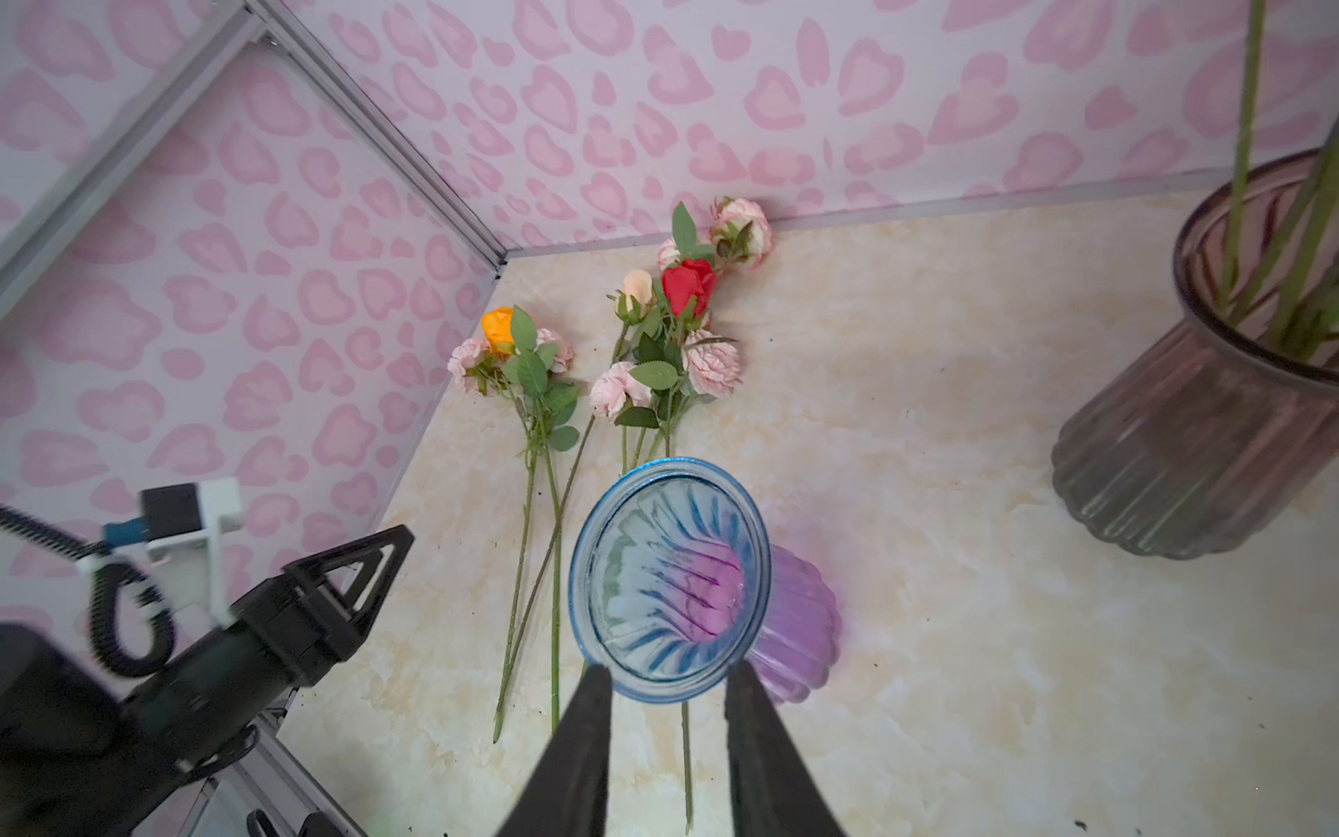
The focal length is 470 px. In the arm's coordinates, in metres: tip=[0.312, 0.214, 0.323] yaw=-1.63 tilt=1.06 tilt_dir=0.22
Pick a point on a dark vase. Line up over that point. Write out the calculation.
Dark vase: pixel (1194, 434)
Where the gripper would land: (851, 703)
Error right in the picture ≈ 0.188 m
Error up in the picture ≈ 0.098 m
Picture right, in the arm's axes = (cos(yaw), sin(yaw)) = (cos(-1.63), sin(-1.63)) = (-0.059, -0.998)
Picture up, in the arm's axes = (-sin(yaw), cos(yaw)) = (0.998, -0.059)
Move = error right × picture right + error up × picture up = 0.188 × (-0.059, -0.998) + 0.098 × (0.998, -0.059) = (0.087, -0.193) m
Goal = tip + move = (0.312, 0.214) + (0.087, -0.193) = (0.399, 0.021) m
Distance to move = √(0.087² + (-0.193)²) = 0.212 m
Lined up already (within 0.02 m)? 0.212 ≥ 0.02, so no
